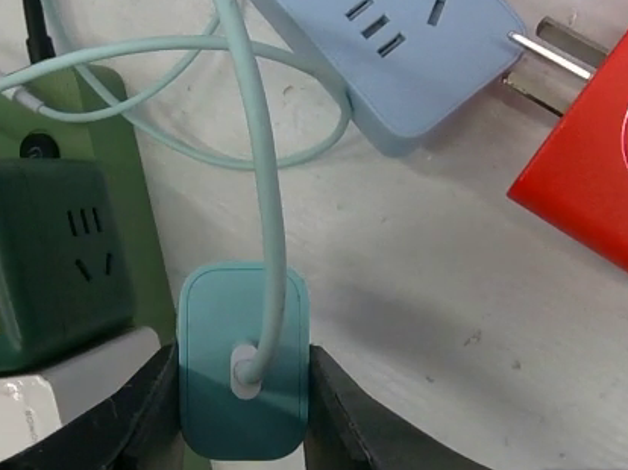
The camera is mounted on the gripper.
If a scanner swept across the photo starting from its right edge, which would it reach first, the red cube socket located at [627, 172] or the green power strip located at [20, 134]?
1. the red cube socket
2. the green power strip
1. the red cube socket
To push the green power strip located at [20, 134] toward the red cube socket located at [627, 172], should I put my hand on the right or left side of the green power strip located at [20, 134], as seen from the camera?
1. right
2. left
2. left
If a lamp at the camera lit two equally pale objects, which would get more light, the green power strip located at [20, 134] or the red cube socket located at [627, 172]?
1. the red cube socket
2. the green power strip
1. the red cube socket
